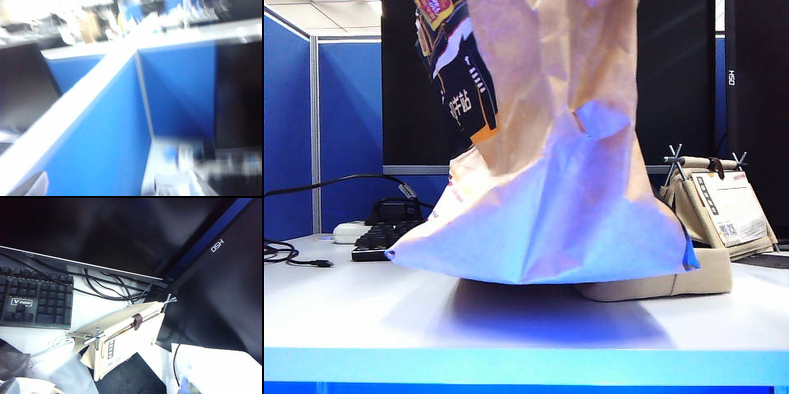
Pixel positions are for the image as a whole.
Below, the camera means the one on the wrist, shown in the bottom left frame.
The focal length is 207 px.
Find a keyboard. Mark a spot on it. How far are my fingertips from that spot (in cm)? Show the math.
Where the fingertips would meet: pixel (99, 379), depth ≈ 9.6 cm
Keyboard: pixel (20, 301), depth ≈ 47.1 cm
Forward = object depth − fingertip depth = 47.1 − 9.6 = 37.5 cm
Right of the fingertips ≈ -21.4 cm
Down from the fingertips ≈ -3.4 cm
Straight-line distance = √(forward² + right² + down²) = √(37.5² + (-21.4)² + (-3.4)²) = 43.3 cm
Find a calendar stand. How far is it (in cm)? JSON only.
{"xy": [125, 337], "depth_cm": 43.8}
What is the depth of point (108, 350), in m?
0.43
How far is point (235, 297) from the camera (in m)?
0.43
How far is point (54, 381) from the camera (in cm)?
45.1
